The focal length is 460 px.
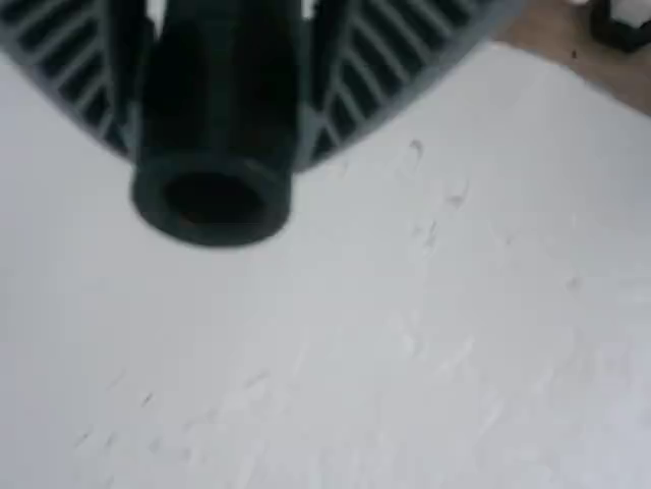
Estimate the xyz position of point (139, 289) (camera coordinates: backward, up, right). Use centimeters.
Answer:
(-25.3, -2.5, -10.9)

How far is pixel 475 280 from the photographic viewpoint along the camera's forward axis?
264 mm

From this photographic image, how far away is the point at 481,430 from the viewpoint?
0.923 feet

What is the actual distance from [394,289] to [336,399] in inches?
2.94

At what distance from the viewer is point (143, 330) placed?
25.8 centimetres

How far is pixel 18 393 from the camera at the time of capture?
261 millimetres

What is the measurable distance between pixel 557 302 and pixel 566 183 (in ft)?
0.225

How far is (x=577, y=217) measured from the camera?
0.851ft

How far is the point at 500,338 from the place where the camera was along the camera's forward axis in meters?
0.271

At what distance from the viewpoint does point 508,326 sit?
0.886ft

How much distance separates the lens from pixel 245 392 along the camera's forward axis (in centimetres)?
26.9

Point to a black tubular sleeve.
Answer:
(214, 133)

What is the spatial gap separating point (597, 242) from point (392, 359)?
0.135m

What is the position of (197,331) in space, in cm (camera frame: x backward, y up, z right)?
(-26.0, -4.9, -8.0)

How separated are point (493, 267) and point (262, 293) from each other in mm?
133
